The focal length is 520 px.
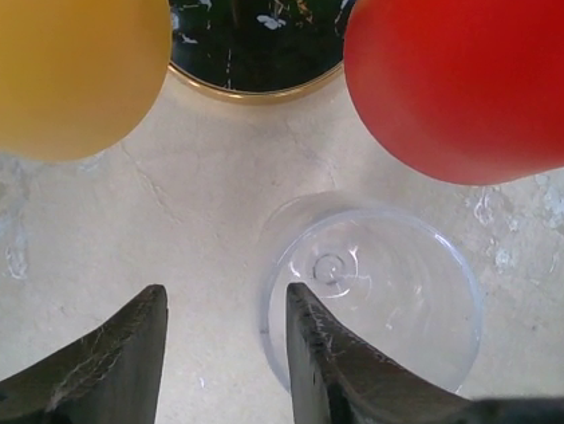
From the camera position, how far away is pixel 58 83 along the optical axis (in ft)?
0.392

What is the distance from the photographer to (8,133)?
12.8cm

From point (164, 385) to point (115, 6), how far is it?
9.77 inches

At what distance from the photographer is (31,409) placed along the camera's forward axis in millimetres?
62

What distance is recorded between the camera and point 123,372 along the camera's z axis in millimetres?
90

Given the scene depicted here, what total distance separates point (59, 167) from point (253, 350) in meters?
0.162

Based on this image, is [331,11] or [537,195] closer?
[331,11]

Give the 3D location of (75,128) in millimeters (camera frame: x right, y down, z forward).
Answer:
(-57, -23, 141)

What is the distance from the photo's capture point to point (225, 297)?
31.4 cm

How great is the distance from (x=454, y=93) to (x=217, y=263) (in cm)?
21.9

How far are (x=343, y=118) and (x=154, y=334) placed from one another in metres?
0.223

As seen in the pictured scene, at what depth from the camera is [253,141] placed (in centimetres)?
31.5

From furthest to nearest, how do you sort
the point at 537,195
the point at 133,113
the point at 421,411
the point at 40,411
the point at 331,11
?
the point at 537,195 > the point at 331,11 > the point at 133,113 > the point at 40,411 > the point at 421,411

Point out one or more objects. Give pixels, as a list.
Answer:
- wine glass (371, 290)

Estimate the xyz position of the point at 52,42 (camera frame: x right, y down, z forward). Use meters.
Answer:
(-0.049, -0.036, 0.109)

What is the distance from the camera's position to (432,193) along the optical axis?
0.318 m

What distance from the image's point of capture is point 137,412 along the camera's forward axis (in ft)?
0.334

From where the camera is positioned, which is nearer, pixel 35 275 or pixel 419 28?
pixel 419 28
